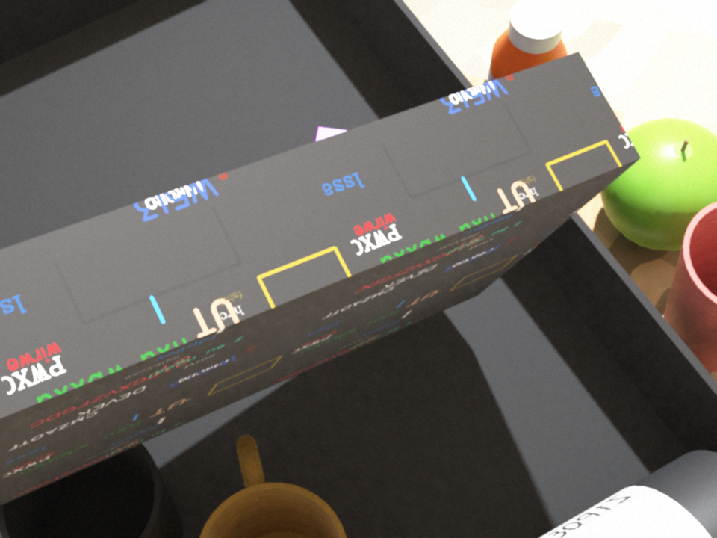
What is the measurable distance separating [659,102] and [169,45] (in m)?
0.320

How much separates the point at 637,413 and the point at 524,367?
67 mm

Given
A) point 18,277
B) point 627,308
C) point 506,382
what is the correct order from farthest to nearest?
point 506,382 → point 627,308 → point 18,277

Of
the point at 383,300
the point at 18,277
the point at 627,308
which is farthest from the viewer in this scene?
the point at 627,308

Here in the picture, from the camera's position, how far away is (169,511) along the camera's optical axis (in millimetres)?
572

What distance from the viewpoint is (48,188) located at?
2.343ft

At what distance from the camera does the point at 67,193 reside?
2.338 feet

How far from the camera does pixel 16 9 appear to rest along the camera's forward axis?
2.391ft

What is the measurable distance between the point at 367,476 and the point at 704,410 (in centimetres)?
18.0

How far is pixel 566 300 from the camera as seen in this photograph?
678 millimetres

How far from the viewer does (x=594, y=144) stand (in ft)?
1.598

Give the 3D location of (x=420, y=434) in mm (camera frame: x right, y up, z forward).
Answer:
(34, -91, 640)

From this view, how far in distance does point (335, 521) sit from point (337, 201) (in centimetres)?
17.2

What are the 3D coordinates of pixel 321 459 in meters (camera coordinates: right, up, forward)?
(-0.020, -0.104, 0.633)

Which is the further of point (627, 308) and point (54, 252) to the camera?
point (627, 308)

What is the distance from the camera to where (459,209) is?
0.455 m

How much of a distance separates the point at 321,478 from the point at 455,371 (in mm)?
97

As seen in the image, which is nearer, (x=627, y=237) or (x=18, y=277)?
(x=18, y=277)

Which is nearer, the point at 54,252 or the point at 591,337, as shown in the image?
the point at 54,252

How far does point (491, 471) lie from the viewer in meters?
0.630

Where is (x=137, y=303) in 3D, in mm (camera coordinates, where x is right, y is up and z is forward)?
(-76, -12, 401)

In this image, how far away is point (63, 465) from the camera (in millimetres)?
512

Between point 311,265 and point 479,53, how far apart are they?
0.380 m
